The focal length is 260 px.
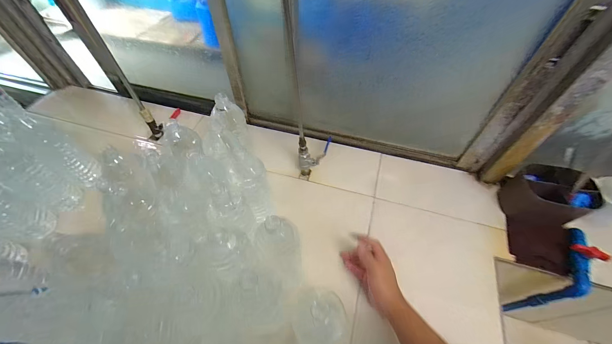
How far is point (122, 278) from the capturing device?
382 mm

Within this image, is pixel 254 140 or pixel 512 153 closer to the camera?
pixel 512 153

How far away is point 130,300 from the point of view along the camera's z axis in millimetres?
372

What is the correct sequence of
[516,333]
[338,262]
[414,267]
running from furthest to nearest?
1. [516,333]
2. [414,267]
3. [338,262]

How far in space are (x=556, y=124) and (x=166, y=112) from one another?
1.07 m

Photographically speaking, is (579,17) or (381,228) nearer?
(579,17)

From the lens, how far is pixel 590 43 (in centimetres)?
43.4

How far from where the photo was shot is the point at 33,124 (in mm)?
585

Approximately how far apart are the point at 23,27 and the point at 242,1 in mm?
820

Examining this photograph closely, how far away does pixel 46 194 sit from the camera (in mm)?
624

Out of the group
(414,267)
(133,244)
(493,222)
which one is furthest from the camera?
(414,267)

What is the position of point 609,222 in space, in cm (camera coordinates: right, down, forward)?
(76.4, 12.6, 64.6)

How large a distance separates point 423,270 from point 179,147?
28.59 inches

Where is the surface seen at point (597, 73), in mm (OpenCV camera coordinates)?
(507, -171, 448)

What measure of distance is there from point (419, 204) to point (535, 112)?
367mm

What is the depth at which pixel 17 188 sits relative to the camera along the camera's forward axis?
1.896 ft

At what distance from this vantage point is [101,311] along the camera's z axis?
1.185ft

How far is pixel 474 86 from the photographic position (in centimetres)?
61.9

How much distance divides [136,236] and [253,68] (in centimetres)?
53.0

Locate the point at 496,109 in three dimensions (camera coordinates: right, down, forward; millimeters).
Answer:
(446, -147, 602)

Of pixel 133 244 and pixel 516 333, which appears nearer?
pixel 133 244

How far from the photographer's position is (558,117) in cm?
52.8

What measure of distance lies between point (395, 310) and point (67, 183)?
2.710 ft
